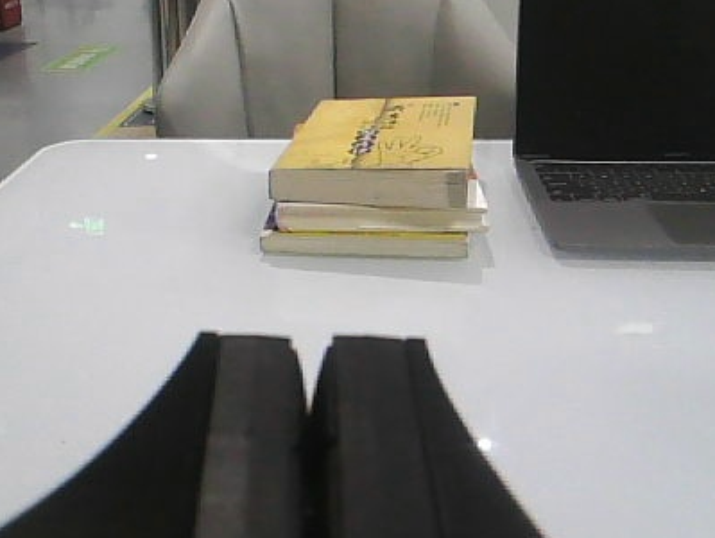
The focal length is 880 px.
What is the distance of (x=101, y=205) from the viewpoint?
74.3 cm

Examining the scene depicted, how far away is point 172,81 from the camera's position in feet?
3.49

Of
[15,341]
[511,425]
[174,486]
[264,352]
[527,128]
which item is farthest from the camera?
[527,128]

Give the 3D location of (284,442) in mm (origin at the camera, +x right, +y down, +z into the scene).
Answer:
(-8, 18, 95)

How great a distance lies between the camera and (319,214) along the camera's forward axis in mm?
643

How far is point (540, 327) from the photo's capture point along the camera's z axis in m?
0.55

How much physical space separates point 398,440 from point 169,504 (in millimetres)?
25

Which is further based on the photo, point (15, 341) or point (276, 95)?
point (276, 95)

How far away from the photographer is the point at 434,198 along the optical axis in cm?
62.9

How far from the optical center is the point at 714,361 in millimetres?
518

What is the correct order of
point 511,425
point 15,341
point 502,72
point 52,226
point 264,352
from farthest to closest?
point 502,72 → point 52,226 → point 15,341 → point 511,425 → point 264,352

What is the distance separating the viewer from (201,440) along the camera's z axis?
0.303 ft

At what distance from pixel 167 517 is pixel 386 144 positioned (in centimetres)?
61.3

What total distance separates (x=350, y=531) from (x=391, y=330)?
46.5 centimetres

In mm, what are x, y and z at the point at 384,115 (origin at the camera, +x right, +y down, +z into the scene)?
(24, -133, 758)

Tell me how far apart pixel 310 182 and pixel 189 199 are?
16.6cm

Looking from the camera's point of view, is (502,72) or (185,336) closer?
(185,336)

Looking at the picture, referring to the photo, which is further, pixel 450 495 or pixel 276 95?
pixel 276 95

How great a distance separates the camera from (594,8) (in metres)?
0.79

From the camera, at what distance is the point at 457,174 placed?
2.031 feet

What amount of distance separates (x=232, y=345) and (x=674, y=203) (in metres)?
0.67

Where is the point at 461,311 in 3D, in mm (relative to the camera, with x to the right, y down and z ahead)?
(66, 27, 571)

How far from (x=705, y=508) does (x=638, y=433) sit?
0.185 ft
